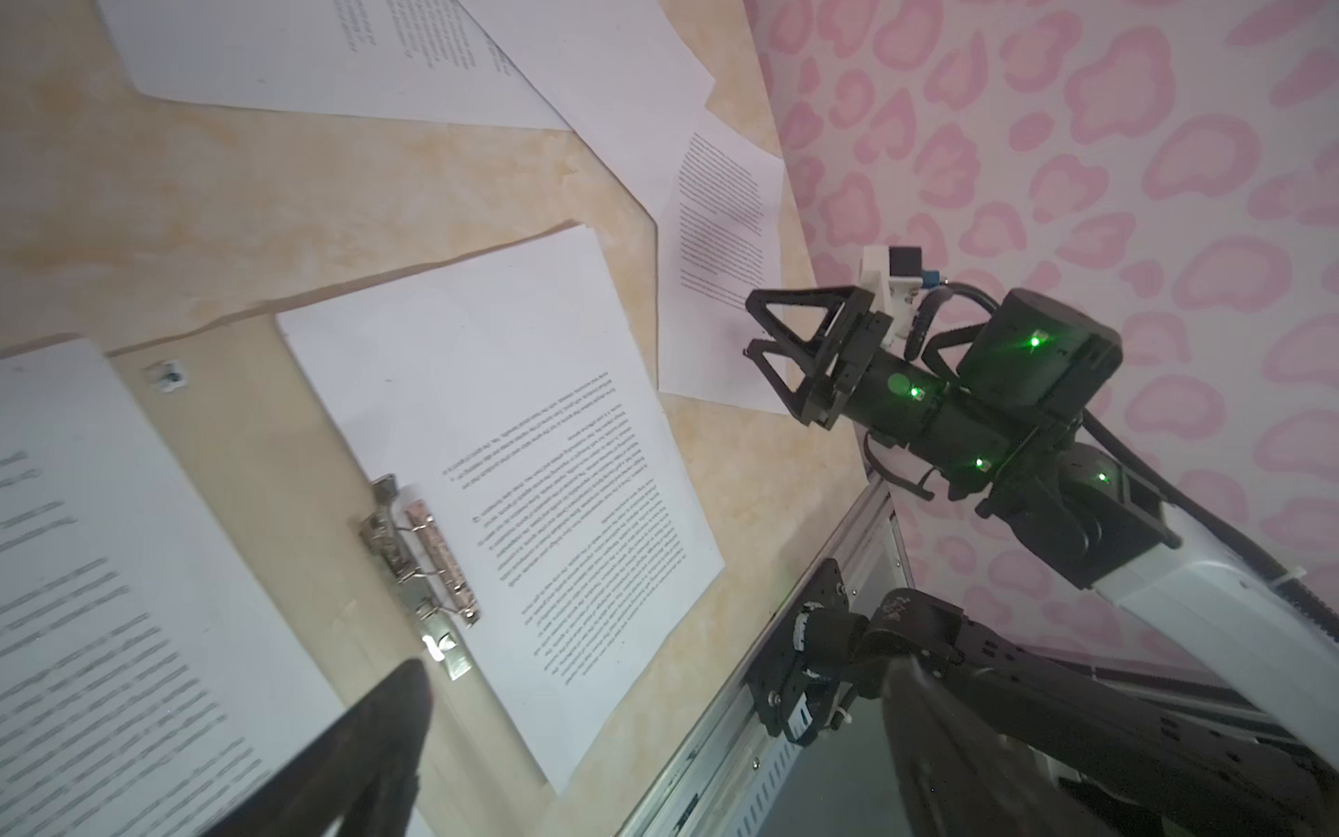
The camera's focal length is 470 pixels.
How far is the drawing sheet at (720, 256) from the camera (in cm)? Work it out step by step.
Real span ≈ 29.7 cm
Edges: (720, 120), (722, 402)
Span in the image = √((722 - 720)² + (402 - 120)²) = 282 px
Depth = focal length · real span / span in the image = 470 · 29.7 / 282 = 49.5 cm
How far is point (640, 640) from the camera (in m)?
0.362
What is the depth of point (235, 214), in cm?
22.5
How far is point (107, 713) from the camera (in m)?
0.181
